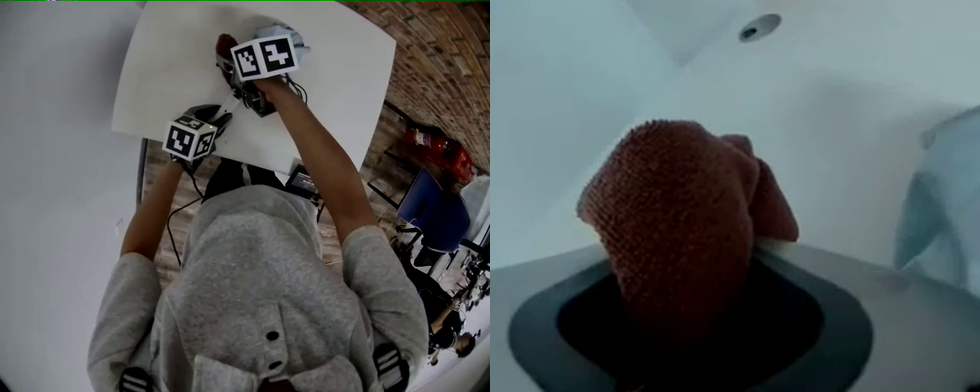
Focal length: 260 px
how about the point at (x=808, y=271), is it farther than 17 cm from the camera no
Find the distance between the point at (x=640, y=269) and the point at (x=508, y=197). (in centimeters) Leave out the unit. 42.1
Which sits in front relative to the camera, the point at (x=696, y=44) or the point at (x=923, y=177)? point at (x=923, y=177)
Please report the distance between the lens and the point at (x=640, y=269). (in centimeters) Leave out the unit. 7.3
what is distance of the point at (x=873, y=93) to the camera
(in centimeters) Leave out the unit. 20.4
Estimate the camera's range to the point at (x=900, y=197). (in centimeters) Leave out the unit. 16.5
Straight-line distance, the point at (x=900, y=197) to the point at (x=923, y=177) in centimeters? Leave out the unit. 2.1
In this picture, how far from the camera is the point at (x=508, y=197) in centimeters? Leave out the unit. 33.9
